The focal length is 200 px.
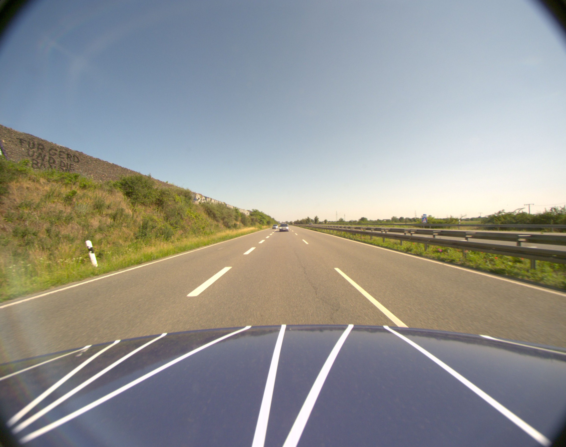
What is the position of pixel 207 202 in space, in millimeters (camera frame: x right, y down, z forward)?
(-12460, -3783, 32483)

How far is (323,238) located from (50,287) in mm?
16151

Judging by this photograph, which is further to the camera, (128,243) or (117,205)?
(117,205)

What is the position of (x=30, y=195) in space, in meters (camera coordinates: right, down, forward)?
(-12.70, -1.50, 9.94)

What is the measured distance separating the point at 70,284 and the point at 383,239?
49.3 ft

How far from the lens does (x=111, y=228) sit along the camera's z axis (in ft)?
41.0

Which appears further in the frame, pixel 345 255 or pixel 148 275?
pixel 345 255

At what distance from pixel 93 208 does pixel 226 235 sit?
40.6ft

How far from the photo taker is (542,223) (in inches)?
804

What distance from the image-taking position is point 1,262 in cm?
707

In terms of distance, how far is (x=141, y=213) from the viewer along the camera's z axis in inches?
637

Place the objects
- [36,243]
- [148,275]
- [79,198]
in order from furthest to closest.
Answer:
[79,198] → [36,243] → [148,275]

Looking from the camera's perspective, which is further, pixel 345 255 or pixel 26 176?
pixel 26 176

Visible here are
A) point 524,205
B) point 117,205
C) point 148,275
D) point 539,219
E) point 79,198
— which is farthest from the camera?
point 524,205

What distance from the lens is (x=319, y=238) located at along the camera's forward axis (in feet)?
61.7

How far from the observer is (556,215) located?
21.8 metres

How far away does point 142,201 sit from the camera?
17.7 metres

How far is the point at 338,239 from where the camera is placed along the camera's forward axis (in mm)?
17274

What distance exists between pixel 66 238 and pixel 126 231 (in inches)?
146

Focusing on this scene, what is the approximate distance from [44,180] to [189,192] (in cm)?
1510

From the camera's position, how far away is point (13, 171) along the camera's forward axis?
9895 millimetres

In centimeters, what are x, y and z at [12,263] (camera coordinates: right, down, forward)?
(-983, 136, 719)

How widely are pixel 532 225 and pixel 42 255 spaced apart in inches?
1521
